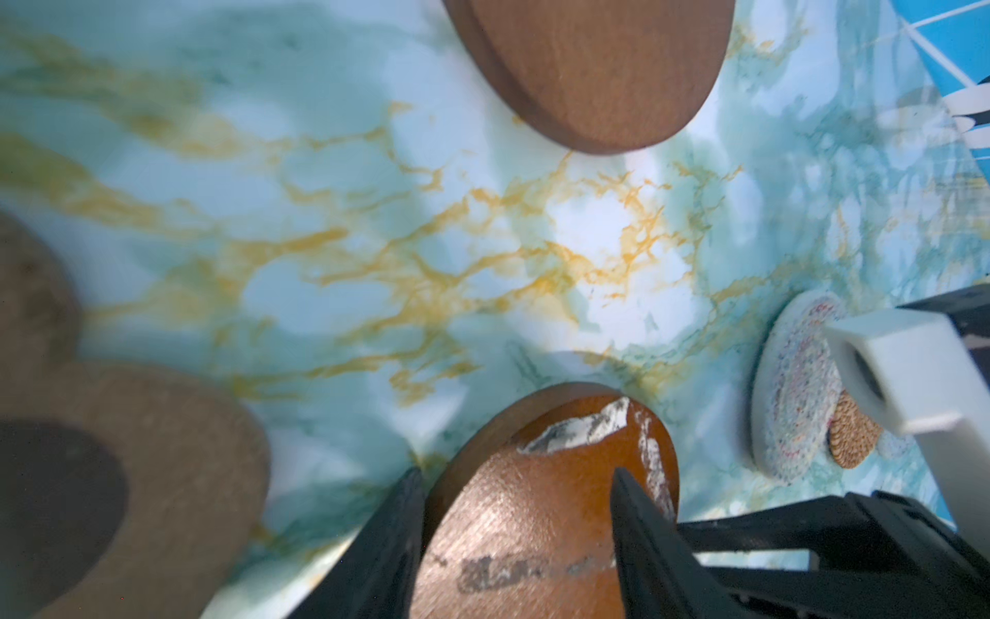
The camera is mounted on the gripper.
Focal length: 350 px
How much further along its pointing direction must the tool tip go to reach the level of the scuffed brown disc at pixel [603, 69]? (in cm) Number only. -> 5.0
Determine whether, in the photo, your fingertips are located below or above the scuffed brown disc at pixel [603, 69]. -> below
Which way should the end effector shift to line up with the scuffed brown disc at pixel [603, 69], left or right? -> right
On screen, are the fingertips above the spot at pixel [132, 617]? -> yes
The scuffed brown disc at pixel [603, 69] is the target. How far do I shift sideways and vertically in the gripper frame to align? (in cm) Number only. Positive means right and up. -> [2.5, 9.5]
